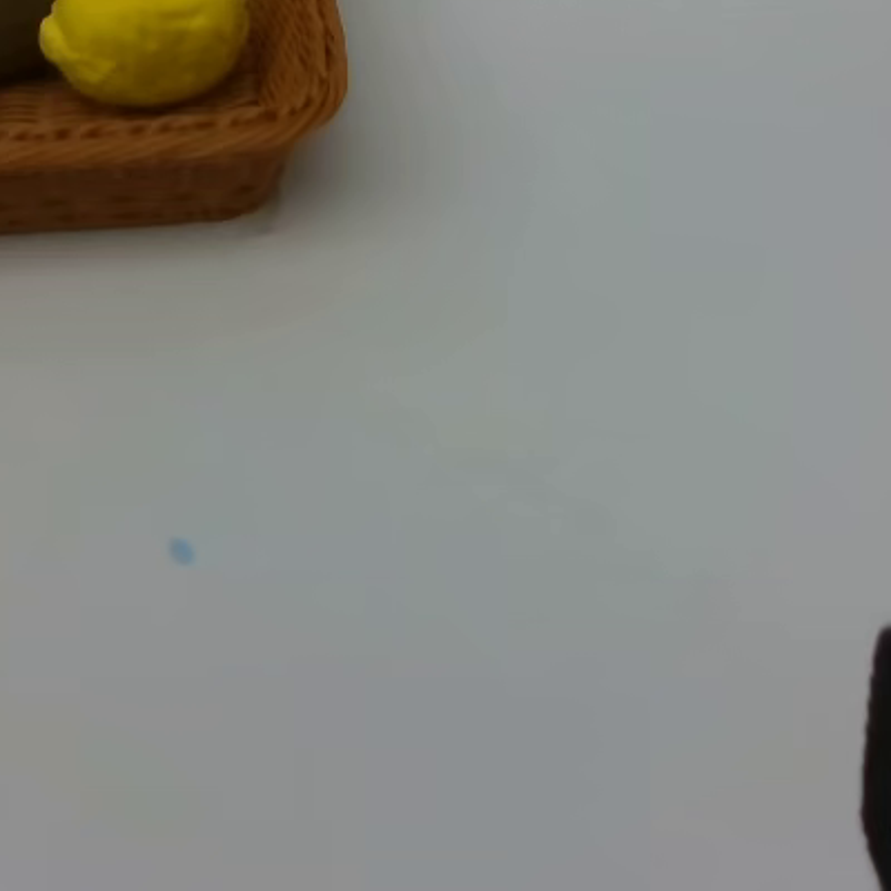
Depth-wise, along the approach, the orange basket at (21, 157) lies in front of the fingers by 37.2cm.
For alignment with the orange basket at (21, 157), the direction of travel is left.
